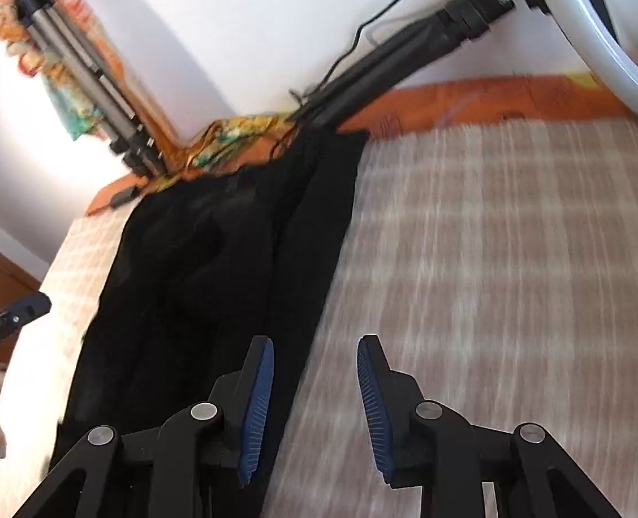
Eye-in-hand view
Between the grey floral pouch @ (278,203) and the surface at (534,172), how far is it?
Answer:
This photo doesn't show any grey floral pouch.
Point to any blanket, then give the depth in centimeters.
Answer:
(517,276), 14 cm
